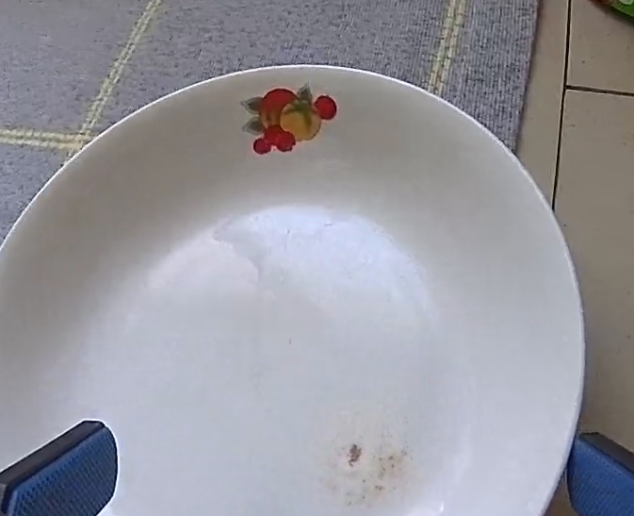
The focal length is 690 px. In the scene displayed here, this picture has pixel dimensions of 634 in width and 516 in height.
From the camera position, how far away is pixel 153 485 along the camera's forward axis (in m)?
0.177

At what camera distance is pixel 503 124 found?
0.788 feet

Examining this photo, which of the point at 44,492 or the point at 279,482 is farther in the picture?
the point at 279,482

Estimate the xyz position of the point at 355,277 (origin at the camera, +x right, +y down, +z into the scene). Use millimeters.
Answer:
(10, 5, 185)

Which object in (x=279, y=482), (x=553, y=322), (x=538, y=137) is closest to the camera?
(x=553, y=322)

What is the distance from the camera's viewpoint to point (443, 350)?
0.542ft

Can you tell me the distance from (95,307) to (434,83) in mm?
145

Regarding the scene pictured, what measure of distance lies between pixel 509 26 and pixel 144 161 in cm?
15.0

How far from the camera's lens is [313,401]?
177 millimetres

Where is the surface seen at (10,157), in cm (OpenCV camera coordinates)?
(-14.2, -4.7, 30.1)

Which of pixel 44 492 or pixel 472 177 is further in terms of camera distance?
pixel 472 177

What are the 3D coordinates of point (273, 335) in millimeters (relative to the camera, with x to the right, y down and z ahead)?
(-12, 20, 186)

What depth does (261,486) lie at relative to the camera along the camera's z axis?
0.559ft

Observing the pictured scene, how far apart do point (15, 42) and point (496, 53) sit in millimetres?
248

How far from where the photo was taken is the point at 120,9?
325mm

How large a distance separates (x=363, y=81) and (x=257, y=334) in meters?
0.075

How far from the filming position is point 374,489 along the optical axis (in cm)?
16.0

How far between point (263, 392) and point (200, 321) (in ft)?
0.092

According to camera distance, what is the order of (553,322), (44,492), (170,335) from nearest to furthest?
(44,492)
(553,322)
(170,335)

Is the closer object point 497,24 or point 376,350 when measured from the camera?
point 376,350

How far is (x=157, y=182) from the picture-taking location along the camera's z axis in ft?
0.691

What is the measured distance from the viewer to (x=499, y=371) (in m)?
0.151
